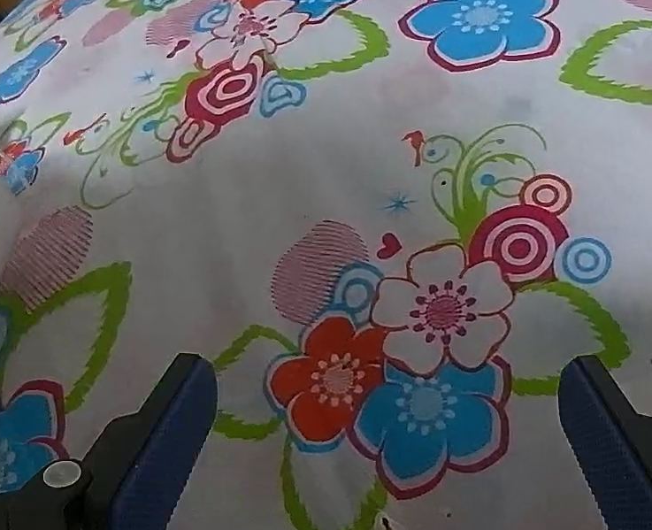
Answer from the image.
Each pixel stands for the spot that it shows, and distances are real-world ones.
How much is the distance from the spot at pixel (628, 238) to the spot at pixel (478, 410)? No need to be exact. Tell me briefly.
I get 71 millimeters.

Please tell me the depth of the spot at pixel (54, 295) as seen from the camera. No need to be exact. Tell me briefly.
Estimated at 212 millimeters.

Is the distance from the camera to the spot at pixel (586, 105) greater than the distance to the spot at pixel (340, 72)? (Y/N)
N

